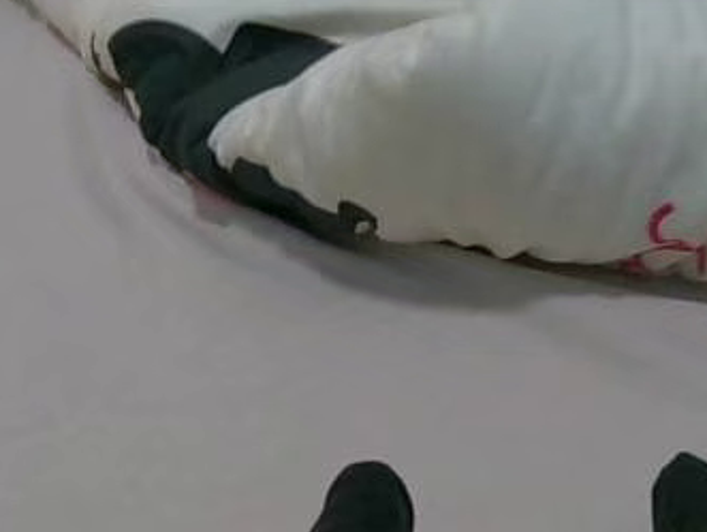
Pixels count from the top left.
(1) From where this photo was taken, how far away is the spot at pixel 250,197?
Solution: Roughly 36.0 cm from the viewpoint.
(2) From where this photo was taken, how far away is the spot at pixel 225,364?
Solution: Roughly 29.1 cm from the viewpoint.
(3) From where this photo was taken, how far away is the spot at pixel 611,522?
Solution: Roughly 22.1 cm from the viewpoint.
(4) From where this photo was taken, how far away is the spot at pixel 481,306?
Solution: Roughly 29.6 cm from the viewpoint.
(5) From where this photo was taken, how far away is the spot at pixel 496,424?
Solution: Roughly 25.4 cm from the viewpoint.
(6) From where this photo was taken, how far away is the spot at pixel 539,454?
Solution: Roughly 24.2 cm from the viewpoint.
